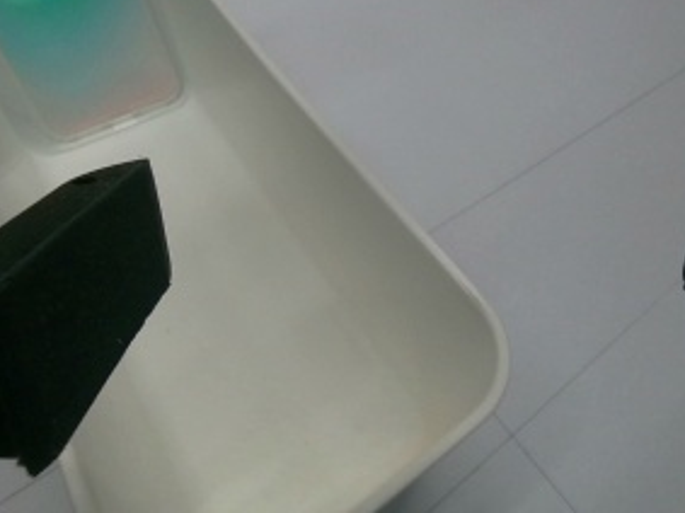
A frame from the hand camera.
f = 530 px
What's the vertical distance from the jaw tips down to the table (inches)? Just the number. 5.1
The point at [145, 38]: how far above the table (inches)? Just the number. 1.4
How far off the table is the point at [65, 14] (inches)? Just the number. 2.1
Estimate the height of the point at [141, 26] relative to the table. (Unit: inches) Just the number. 1.6
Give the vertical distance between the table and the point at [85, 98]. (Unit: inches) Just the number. 0.7
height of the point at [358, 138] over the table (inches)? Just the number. 0.0
